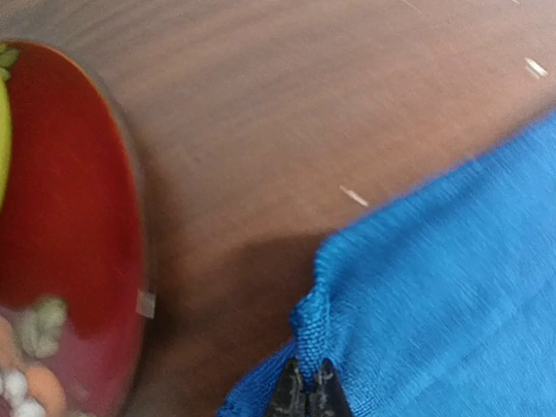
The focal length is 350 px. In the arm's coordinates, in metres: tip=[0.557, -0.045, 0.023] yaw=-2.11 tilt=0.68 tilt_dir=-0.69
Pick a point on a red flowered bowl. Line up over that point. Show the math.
Red flowered bowl: at (60, 247)
Where the gripper would land: (303, 365)
Offset right in the image: about -0.079 m
Offset up in the image: about 0.033 m
Image right, in the arm's axes = (cos(yaw), sin(yaw)) = (cos(-2.11), sin(-2.11)) = (-0.513, -0.858)
Image up, in the arm's axes = (-sin(yaw), cos(yaw)) = (0.858, -0.513)
Move = offset right * image right + offset up * image up = -0.079 * (-0.513, -0.858) + 0.033 * (0.858, -0.513) = (0.069, 0.051) m
Target = tip + move = (0.557, -0.045) + (0.069, 0.051) = (0.626, 0.006) m
Distance to move = sqrt(0.069^2 + 0.051^2) = 0.086 m
Lined up to begin with (within 0.02 m)? 0.086 >= 0.02, so no
